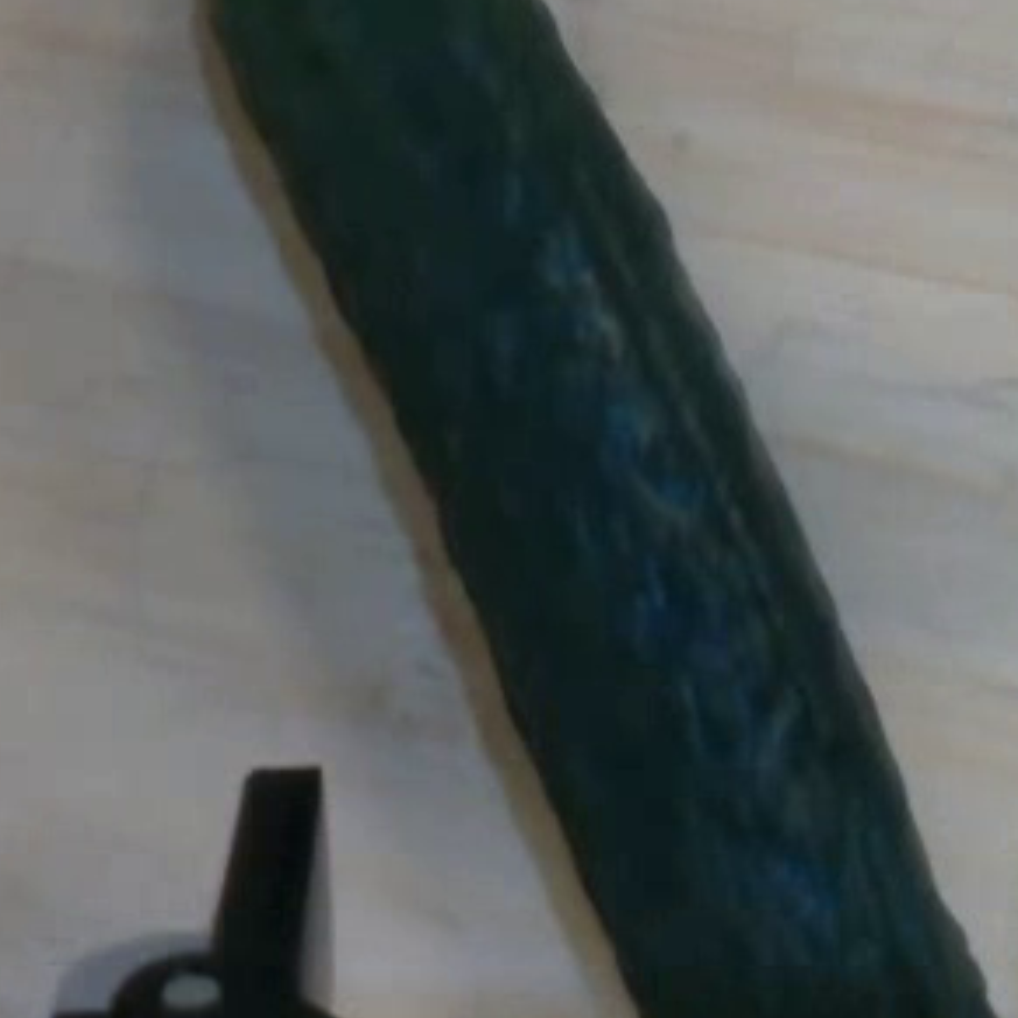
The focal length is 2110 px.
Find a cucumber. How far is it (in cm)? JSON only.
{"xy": [683, 687], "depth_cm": 22.6}
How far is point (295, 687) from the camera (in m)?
0.273
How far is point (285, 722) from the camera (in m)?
0.272
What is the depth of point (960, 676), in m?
0.260
